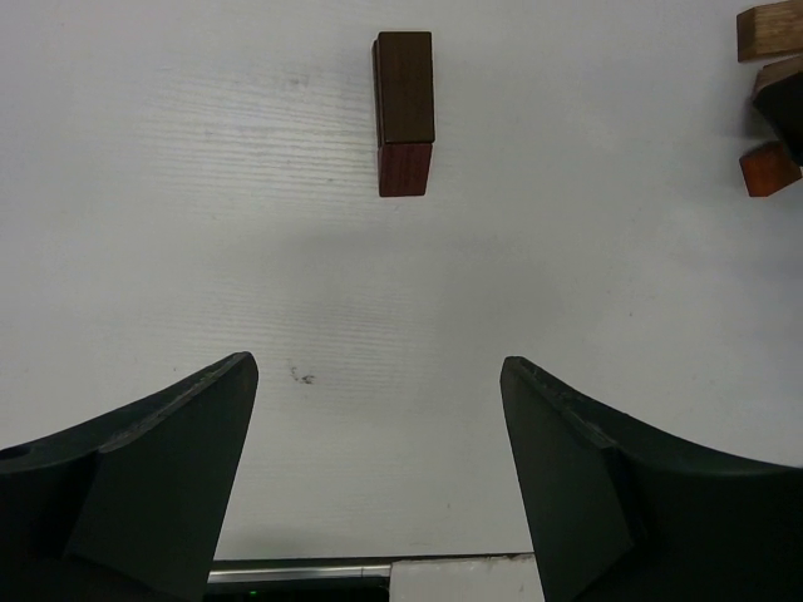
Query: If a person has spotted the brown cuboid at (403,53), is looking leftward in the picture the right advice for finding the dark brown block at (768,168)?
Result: No
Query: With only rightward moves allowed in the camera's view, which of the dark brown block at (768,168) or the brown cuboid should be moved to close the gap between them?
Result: The brown cuboid
